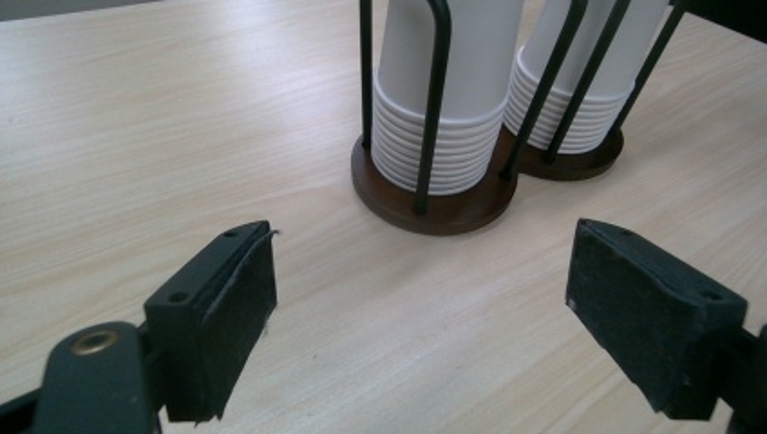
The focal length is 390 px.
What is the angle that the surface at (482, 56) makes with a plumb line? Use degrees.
Roughly 7 degrees.
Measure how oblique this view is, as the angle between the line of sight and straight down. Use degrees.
Roughly 41 degrees.
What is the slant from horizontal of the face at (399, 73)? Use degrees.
Roughly 84 degrees.
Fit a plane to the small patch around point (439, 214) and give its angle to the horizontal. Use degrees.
Roughly 8 degrees.
